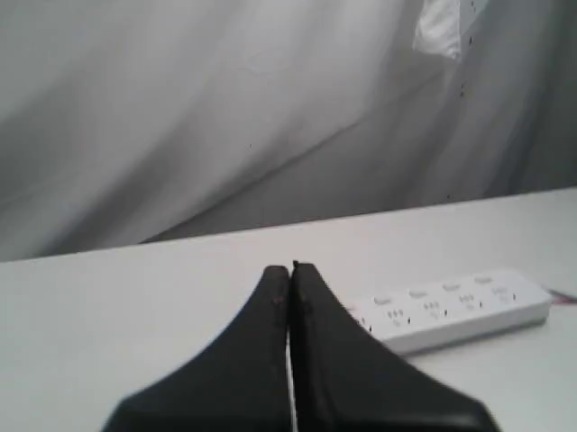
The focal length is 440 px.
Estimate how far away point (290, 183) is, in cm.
86.8
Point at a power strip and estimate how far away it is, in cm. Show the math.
Location: (450, 311)
Opposite edges: (445, 280), (457, 342)
Apparent size = sqrt((457 - 445)^2 + (342 - 280)^2) = 63 px
Actual size: about 6.8 cm
Distance = focal length * actual size / apparent size = 440 * 6.8 / 63 = 47.5 cm
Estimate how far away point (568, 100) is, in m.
1.058
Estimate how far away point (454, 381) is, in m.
0.394
